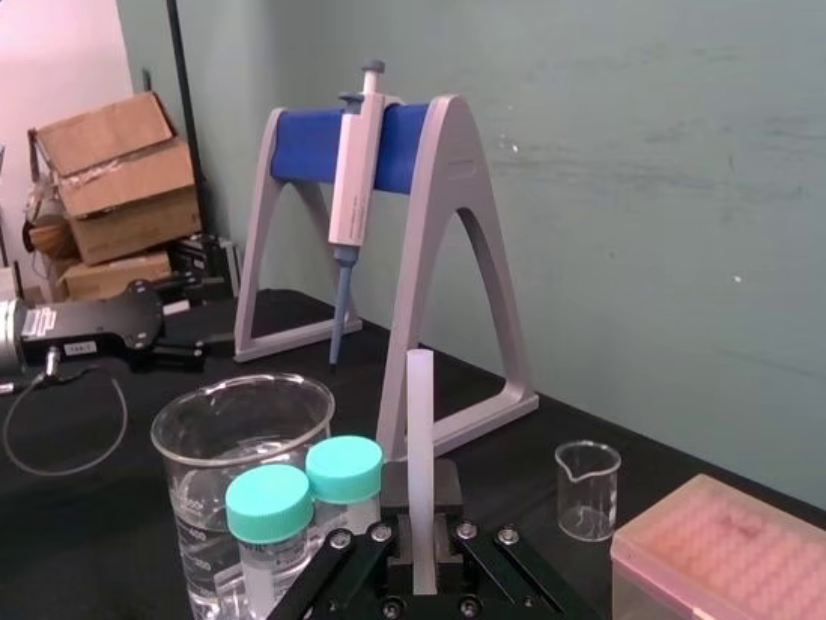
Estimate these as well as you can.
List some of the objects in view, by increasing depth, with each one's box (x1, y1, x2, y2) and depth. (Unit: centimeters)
1. small glass beaker: [150, 375, 334, 620]; 34.3 cm
2. small glass beaker: [555, 441, 621, 542]; 38.1 cm
3. pipette stand: [235, 96, 539, 459]; 40.9 cm
4. white pipette: [328, 60, 396, 370]; 45.4 cm
5. cardboard box: [60, 253, 170, 299]; 169.6 cm
6. cardboard box: [30, 93, 200, 266]; 172.0 cm
7. cardboard box: [48, 257, 80, 302]; 208.9 cm
8. cardboard box: [23, 286, 48, 308]; 243.5 cm

